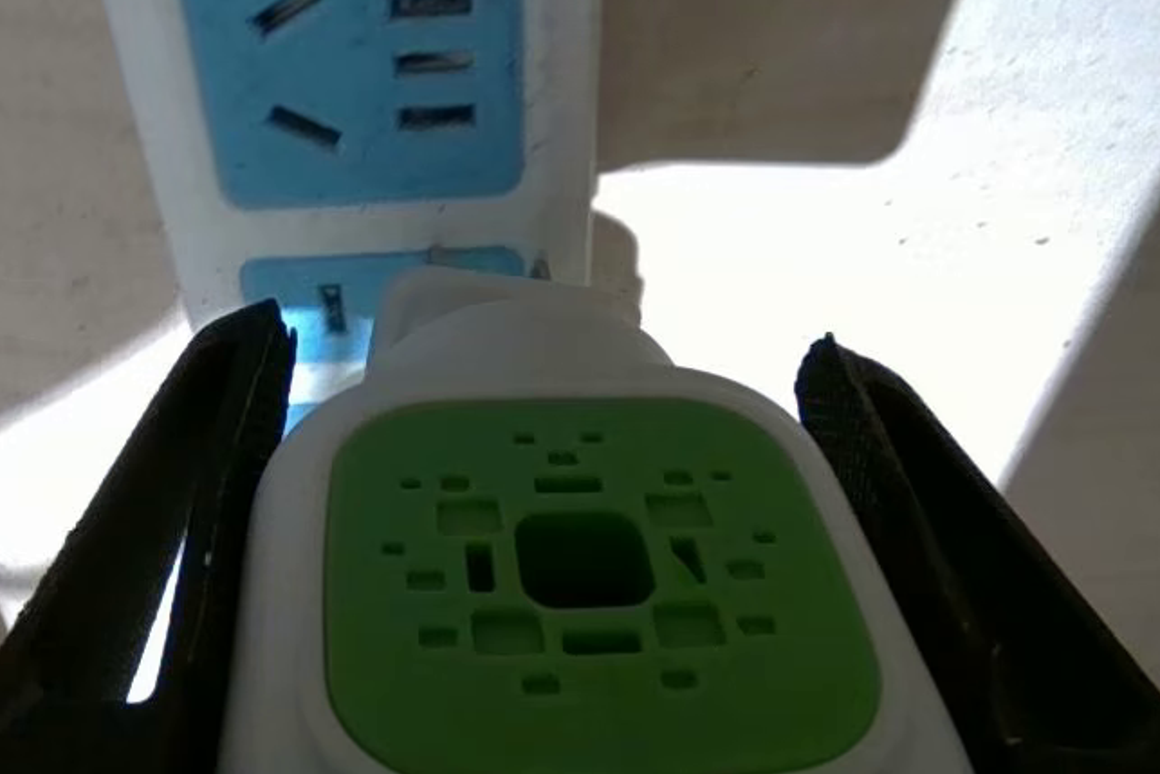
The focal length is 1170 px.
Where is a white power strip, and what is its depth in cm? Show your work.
Position in the image: (338, 26)
Endpoints: (119, 64), (596, 64)
Apparent span = 596 - 119 = 477 px
True span ~ 5.2 cm
Distance from the camera = focal length * true span / apparent span = 1170 * 5.2 / 477 = 12.8 cm
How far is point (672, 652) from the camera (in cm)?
7.7
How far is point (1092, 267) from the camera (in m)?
0.19
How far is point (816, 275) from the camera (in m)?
0.19
